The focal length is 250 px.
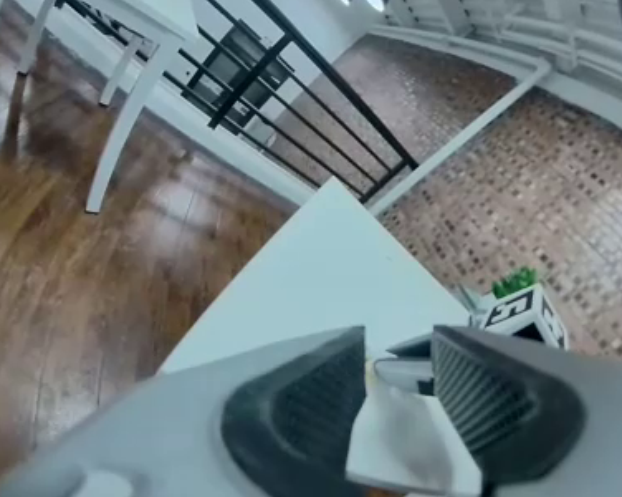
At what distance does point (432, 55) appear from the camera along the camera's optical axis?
2.404 m

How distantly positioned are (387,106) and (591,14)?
2426 mm

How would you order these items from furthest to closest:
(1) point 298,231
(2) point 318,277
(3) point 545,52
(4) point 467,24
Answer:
(4) point 467,24 → (3) point 545,52 → (1) point 298,231 → (2) point 318,277

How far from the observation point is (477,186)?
1.525 m

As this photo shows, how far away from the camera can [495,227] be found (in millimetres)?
1346

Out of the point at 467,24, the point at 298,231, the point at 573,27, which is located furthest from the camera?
the point at 467,24

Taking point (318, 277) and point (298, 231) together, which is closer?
point (318, 277)

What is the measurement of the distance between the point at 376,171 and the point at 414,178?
0.698 metres

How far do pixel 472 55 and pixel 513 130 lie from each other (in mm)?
1395

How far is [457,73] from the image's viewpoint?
6.501ft

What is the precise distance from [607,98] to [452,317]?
83.13 inches

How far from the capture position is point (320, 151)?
11.519 feet

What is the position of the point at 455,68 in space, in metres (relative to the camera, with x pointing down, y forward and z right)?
(-2.055, 2.020, 1.549)

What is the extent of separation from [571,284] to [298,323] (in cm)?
155.2

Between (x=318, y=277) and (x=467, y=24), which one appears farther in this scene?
(x=467, y=24)

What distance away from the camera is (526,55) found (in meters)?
1.190

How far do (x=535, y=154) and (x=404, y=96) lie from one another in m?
1.878

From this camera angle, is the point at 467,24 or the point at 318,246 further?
the point at 467,24

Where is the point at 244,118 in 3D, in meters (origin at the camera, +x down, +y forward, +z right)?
(-3.076, 5.738, -1.791)

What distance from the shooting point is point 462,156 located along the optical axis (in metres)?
1.686

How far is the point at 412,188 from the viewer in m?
1.999

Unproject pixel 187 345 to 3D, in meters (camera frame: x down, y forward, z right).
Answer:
(0.068, 0.176, -0.088)

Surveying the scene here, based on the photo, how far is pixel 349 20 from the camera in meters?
3.834
